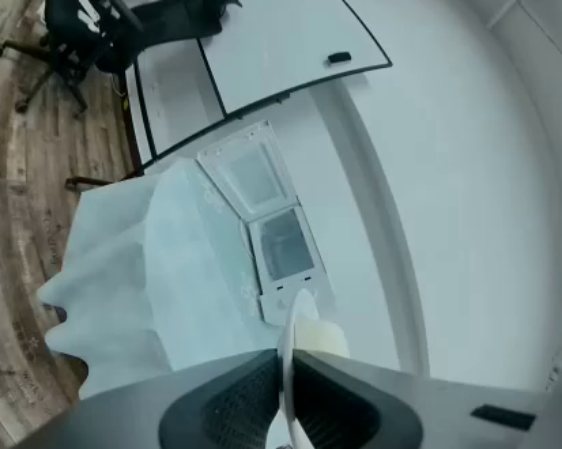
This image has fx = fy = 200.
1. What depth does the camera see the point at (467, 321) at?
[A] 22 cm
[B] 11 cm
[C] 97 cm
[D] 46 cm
C
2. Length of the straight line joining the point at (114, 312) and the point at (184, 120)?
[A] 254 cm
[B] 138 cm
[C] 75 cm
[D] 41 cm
B
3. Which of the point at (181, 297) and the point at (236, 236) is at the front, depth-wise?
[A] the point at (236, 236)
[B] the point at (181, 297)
B
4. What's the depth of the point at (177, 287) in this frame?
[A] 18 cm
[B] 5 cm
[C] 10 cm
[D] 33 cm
D
